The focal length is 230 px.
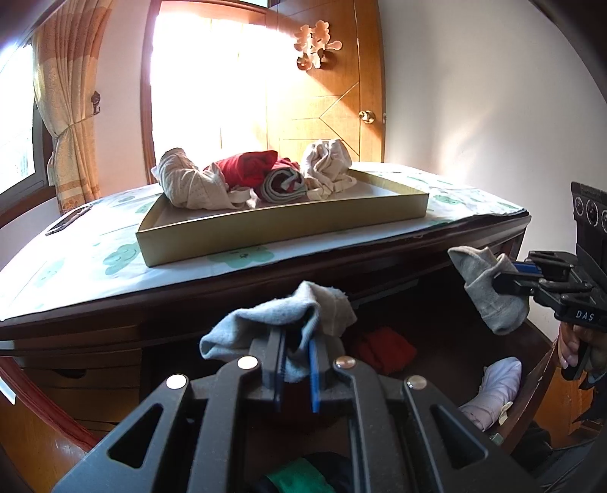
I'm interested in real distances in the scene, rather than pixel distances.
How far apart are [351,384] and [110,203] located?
1.790 feet

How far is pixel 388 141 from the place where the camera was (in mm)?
902

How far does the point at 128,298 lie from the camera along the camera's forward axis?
0.118 m

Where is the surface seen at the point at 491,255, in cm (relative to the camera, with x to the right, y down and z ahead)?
(15.1, -0.3, 13.3)

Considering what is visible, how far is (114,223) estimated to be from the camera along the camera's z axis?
25.0 centimetres

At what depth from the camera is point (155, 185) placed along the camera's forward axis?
0.497 metres

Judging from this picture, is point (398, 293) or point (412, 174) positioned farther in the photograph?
point (412, 174)

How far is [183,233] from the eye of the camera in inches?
5.82

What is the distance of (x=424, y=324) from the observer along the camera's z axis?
0.279 metres

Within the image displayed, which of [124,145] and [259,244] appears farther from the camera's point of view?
[124,145]

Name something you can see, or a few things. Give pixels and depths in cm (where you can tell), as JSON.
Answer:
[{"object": "open drawer", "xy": [531, 379]}, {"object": "gold tray", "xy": [285, 228], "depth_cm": 17.6}]

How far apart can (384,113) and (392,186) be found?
795 millimetres

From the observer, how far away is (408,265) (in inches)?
7.83

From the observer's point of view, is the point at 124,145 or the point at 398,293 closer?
the point at 398,293

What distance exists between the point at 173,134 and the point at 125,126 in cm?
35.7

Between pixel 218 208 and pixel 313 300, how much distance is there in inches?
7.47

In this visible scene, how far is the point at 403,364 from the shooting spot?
0.213 meters

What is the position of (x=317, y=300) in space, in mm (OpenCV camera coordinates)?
(10, 20, 108)
